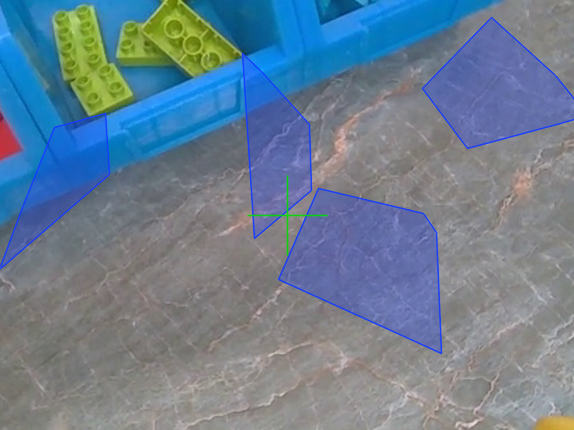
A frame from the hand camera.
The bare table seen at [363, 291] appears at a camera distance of 31.6 cm.
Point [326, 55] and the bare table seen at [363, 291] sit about 14.1 cm from each other.
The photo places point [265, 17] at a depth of 32.0 cm.
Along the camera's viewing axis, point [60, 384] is 29.0 cm out.
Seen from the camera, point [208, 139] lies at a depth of 36.2 cm.
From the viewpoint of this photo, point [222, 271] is 32.1 cm away.
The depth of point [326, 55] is 33.5 cm.
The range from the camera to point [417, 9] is 34.5 cm.
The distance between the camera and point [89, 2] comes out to 41.2 cm.
